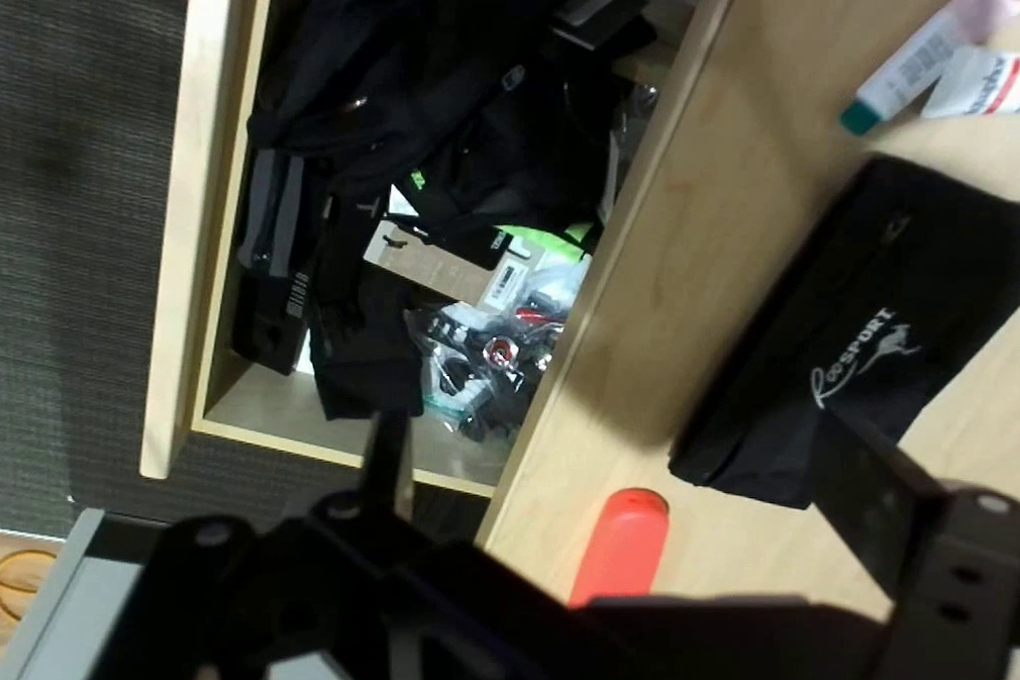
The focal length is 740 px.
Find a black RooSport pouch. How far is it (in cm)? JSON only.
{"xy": [867, 313], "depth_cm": 31.2}
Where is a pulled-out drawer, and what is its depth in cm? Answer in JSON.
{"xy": [182, 232], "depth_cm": 41.2}
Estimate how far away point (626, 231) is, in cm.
30.6
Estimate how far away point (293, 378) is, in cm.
58.9
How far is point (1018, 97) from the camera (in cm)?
26.5
